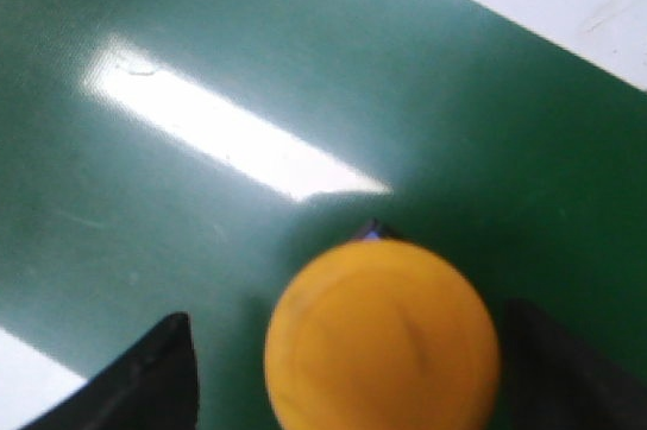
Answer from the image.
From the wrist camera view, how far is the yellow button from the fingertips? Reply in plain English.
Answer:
Straight-line range from the fingertips to the yellow button: 0.6 inches.
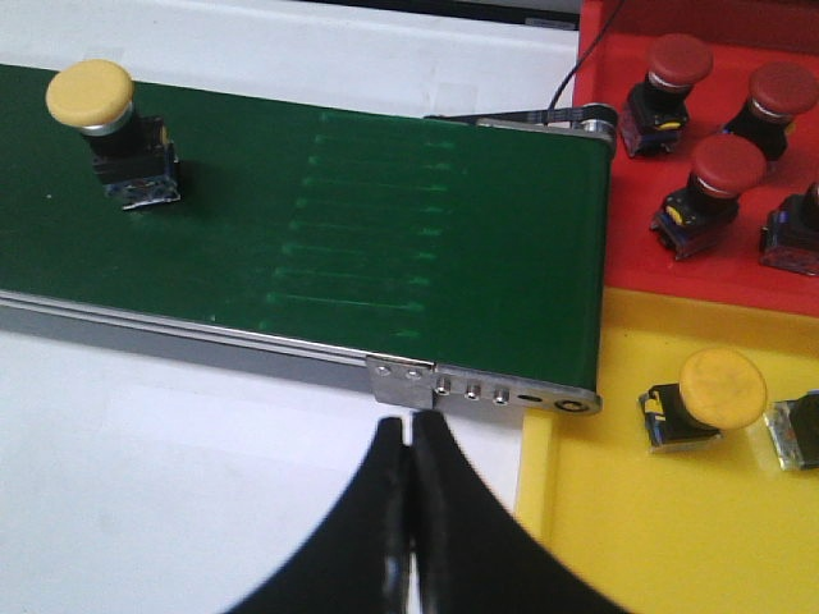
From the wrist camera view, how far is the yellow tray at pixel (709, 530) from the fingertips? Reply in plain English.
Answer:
Straight-line range from the fingertips to the yellow tray: 11.0 inches.
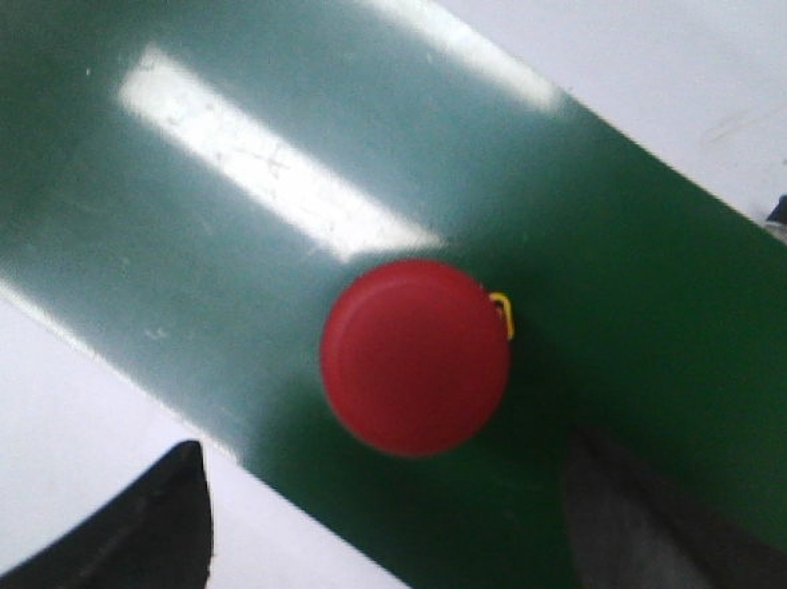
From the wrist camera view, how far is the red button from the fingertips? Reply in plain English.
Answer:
Straight-line range from the fingertips to the red button: 1.4 inches.
